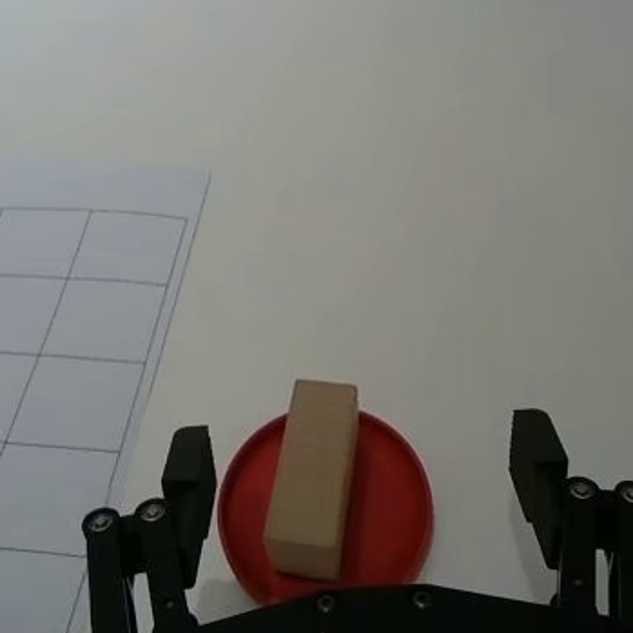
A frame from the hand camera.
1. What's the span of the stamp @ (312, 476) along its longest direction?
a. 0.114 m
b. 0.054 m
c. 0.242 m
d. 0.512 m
b
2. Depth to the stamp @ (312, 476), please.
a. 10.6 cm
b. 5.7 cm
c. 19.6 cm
c
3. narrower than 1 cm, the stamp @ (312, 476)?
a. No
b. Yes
a
